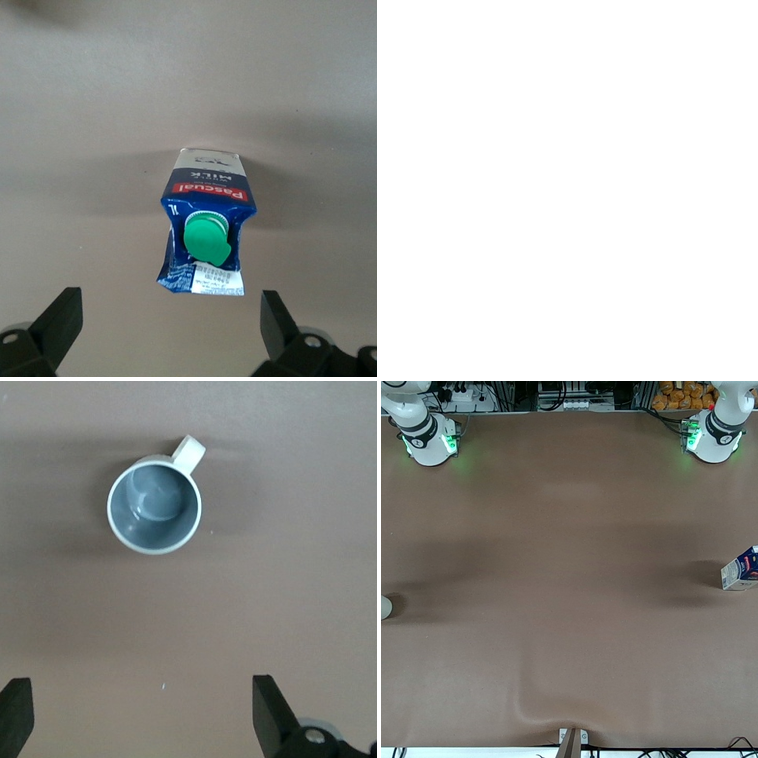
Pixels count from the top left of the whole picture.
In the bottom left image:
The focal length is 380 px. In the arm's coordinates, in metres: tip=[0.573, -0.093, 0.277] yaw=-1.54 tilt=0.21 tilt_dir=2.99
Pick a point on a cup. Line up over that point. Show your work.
Cup: at (155, 506)
Going straight down, the gripper lands at: (162, 545)
Error right in the image ≈ -0.011 m
Error up in the image ≈ 0.019 m
Image right, in the arm's axes = (cos(yaw), sin(yaw)) = (cos(-1.54), sin(-1.54)) = (0.031, -1.000)
Image up, in the arm's axes = (-sin(yaw), cos(yaw)) = (1.000, 0.031)
Move = error right · image right + error up · image up = -0.011 · (0.031, -1.000) + 0.019 · (1.000, 0.031) = (0.019, 0.012) m
New position = tip + move = (0.573, -0.093) + (0.019, 0.012) = (0.592, -0.081) m
Length of the move = √(0.019² + 0.012²) = 0.022 m
Already lined up (within 0.02 m)? 0.022 ≥ 0.02, so no
